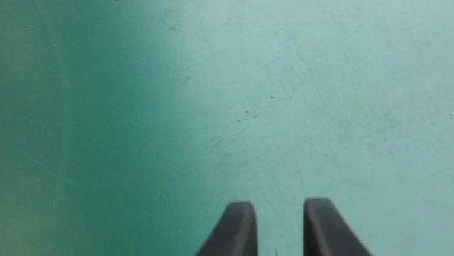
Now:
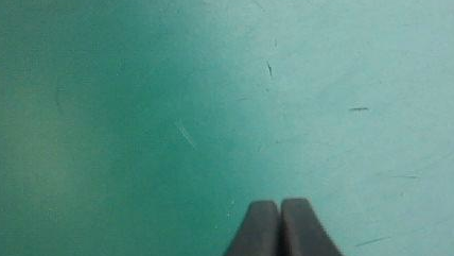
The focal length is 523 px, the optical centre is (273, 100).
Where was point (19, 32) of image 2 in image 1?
[107, 210]
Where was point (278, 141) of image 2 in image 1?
out of view
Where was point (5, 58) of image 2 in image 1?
[96, 229]
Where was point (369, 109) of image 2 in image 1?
out of view
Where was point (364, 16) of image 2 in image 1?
hidden
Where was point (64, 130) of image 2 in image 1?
out of view
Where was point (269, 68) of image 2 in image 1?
out of view
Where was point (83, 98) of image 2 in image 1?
out of view
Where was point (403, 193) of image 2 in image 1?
out of view
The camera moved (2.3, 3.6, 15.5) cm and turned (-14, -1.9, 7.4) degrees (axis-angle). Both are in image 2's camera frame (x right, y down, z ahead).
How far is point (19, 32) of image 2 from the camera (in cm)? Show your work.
Match in image 1: (107, 210)
Lens distortion: small
Without the rotation = (107, 210) rotated by (14, 1.9, -7.4) degrees = (137, 99)
Shift in x = 137 - 19 = 118 px
Pixels from centre = 137 - 273 = -136 px
Depth = (focal length · move right - pixels from centre · move ahead) / shift = (523 · 2.3 - (-136) · 15.5) / 118 = (1202.9 - (-2108)) / 118 = 3310.9 / 118 = 28.1 cm
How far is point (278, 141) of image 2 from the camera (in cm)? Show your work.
Match in image 1: out of view, so can't triangulate
Depth ≈ 23.8 cm
